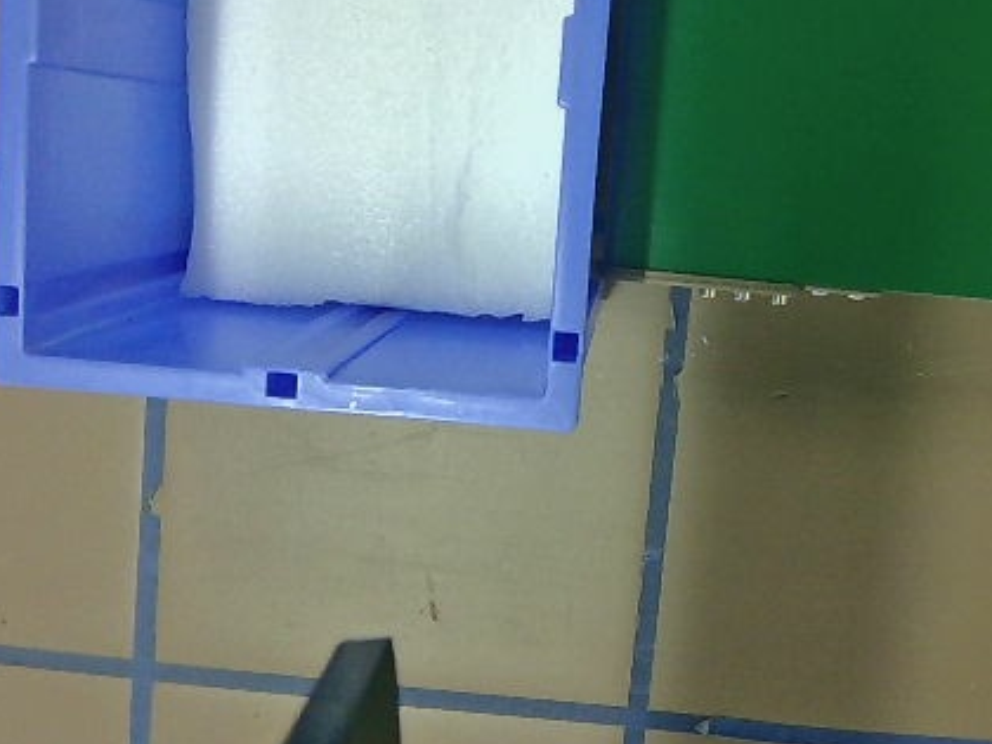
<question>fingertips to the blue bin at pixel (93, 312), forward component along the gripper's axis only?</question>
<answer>25.2 centimeters</answer>
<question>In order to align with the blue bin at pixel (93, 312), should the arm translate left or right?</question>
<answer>Left</answer>
